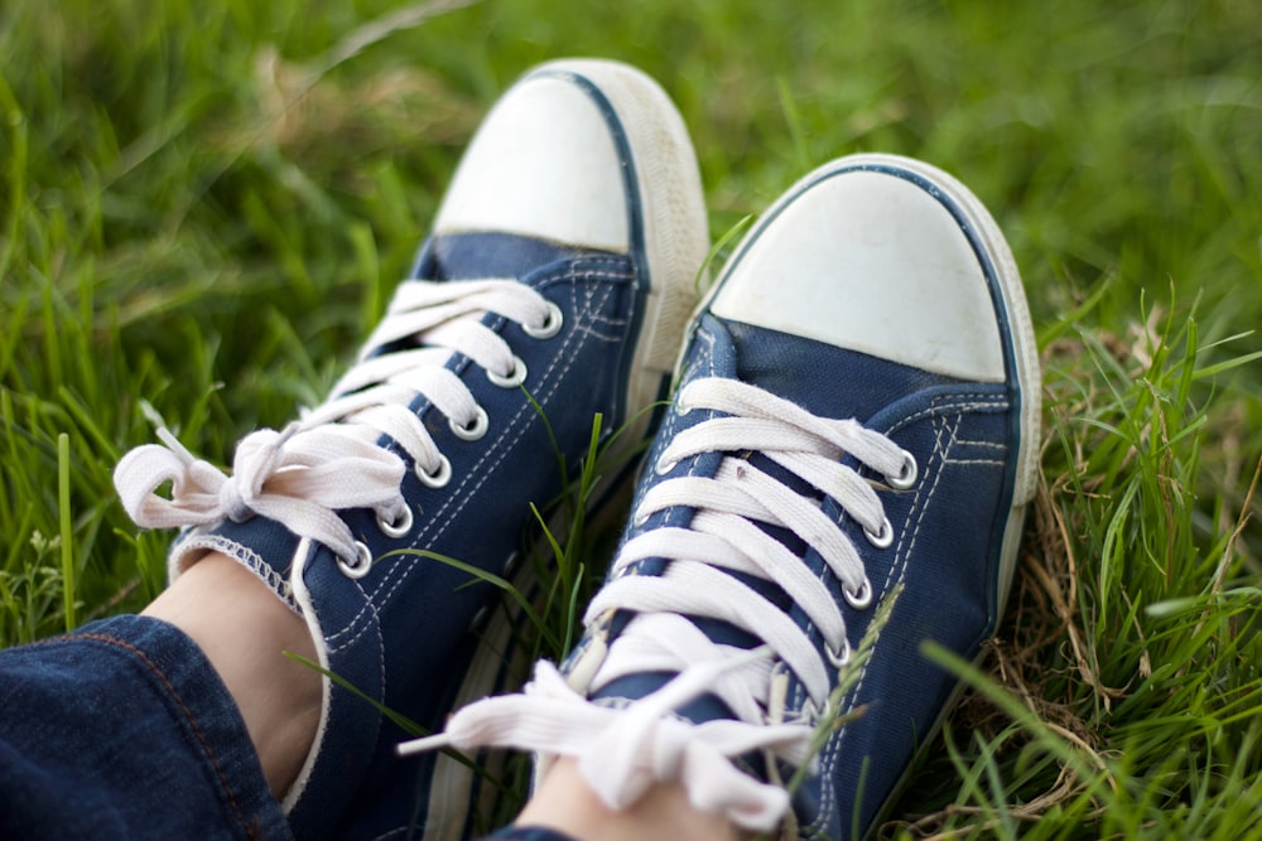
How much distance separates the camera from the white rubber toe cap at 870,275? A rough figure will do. Maybe 48 cm.
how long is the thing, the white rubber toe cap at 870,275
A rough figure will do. It comes to about 8 cm.
